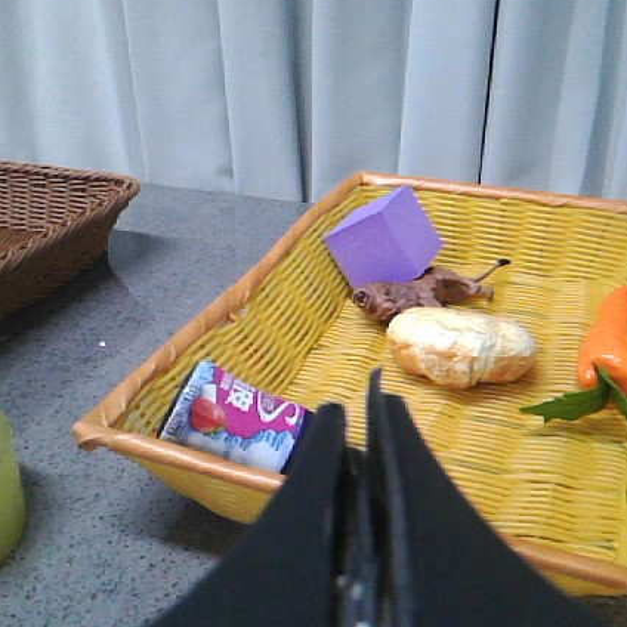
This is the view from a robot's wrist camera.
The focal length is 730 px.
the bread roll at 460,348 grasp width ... 1.9 in
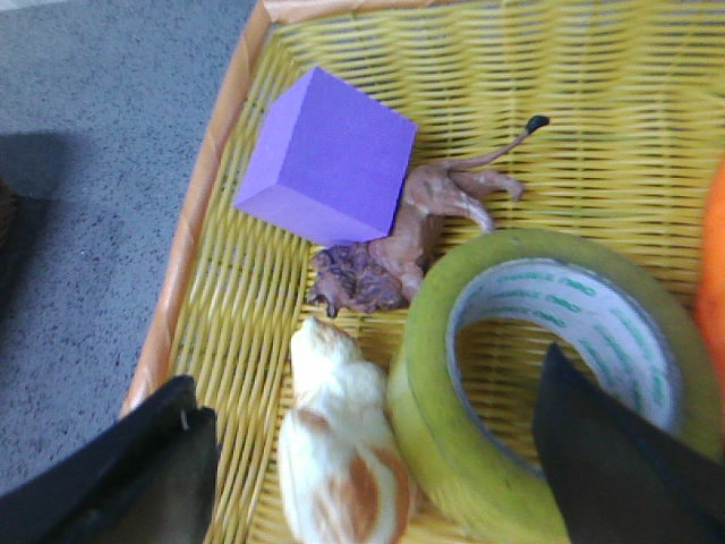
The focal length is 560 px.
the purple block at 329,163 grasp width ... 3.0 in
